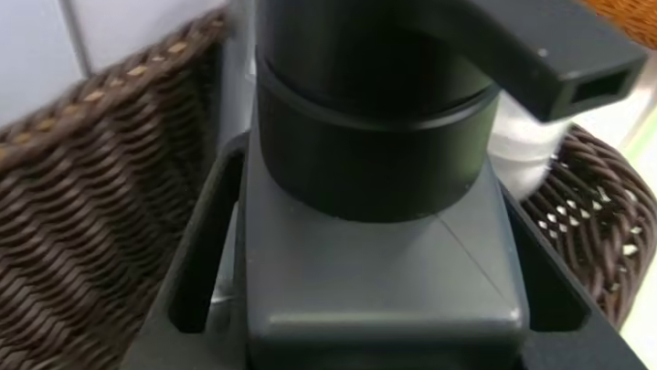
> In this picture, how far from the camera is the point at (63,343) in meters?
0.263
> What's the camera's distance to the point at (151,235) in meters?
0.282
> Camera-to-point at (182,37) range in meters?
0.250
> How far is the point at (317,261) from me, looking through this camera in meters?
0.105
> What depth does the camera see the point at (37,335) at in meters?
0.251
